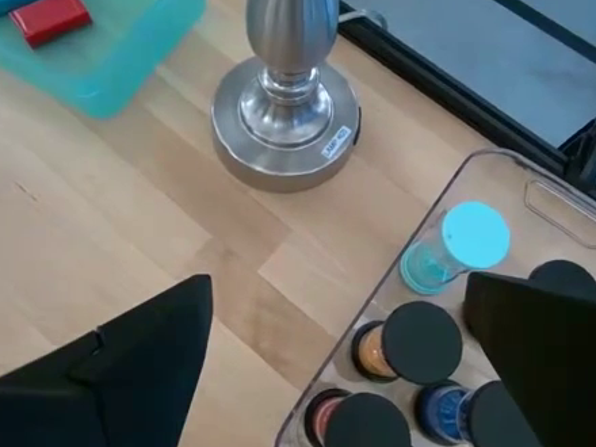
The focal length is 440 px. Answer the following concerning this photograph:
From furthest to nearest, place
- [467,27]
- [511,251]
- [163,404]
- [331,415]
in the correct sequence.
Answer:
[467,27], [511,251], [331,415], [163,404]

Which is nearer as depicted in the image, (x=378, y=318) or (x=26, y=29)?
(x=378, y=318)

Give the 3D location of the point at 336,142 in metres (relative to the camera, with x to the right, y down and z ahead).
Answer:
(0.032, -0.067, 0.366)

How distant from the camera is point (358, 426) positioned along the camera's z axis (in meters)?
0.232

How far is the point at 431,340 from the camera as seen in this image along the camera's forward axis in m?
0.250

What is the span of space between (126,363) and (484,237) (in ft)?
0.836

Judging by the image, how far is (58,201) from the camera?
0.370 metres

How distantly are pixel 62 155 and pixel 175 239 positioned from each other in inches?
5.01

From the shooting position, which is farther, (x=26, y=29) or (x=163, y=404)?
(x=26, y=29)

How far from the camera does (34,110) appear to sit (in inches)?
15.59

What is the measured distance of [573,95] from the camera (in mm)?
1503

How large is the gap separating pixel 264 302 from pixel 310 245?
2.41 inches

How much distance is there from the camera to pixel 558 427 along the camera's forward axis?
0.076 m

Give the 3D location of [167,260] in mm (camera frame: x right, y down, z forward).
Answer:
(-106, 30, 360)

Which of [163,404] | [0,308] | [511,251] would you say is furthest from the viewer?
[511,251]

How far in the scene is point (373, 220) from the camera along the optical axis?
1.261 feet

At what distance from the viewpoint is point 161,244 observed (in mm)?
364

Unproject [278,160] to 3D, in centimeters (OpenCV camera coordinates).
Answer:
(-1.6, -5.1, 35.9)

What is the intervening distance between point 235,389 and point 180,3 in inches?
13.15

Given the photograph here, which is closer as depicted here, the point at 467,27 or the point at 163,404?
the point at 163,404

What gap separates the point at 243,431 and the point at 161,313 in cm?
27.6

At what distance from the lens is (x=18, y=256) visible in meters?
0.352

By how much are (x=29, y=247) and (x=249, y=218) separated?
7.01 inches
